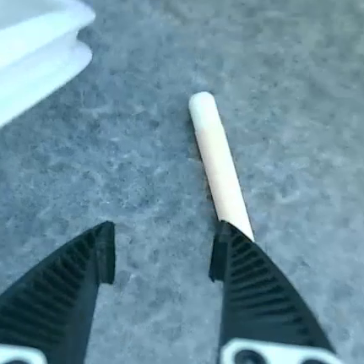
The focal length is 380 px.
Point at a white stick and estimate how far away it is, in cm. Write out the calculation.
Position in the image: (218, 162)
Opposite edges: (205, 172), (234, 165)
Size in pixels = sqrt((234 - 205)**2 + (172 - 165)**2) = 30 px
Real size ~ 1.2 cm
Distance from the camera = focal length * real size / size in pixels = 380 * 1.2 / 30 = 15.2 cm
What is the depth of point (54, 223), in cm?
16.7
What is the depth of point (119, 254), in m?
0.167
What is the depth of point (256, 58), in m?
0.169
